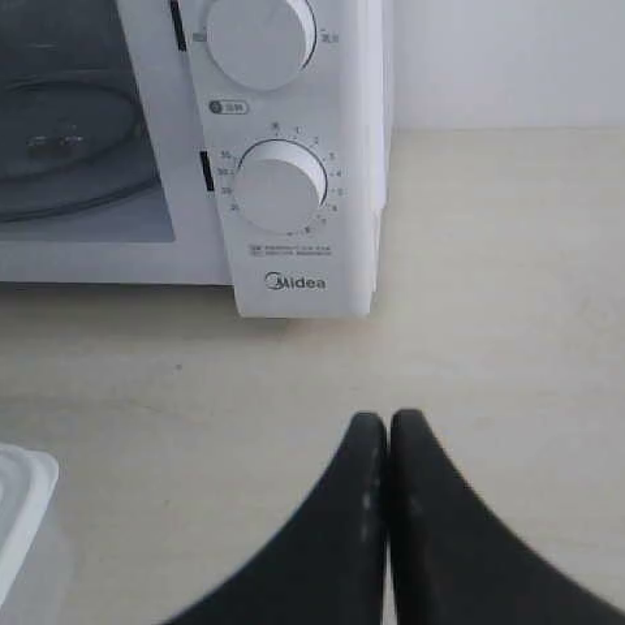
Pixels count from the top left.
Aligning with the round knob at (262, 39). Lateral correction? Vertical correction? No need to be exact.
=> left 2 in; up 3 in
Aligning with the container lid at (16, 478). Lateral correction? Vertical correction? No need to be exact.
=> left 6 in; down 4 in
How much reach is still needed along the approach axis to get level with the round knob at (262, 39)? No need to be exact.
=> 8 in
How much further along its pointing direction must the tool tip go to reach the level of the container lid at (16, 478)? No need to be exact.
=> 5 in
